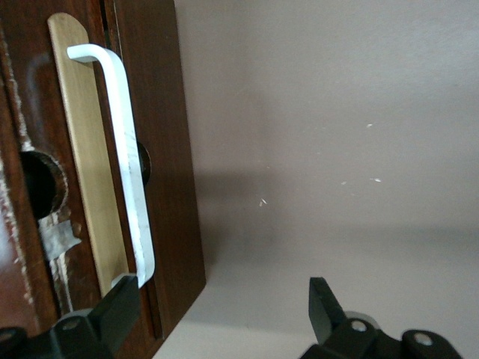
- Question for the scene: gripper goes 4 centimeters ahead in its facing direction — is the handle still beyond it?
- nope
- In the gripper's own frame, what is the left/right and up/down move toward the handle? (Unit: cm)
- left by 8.4 centimeters, up by 14.0 centimeters
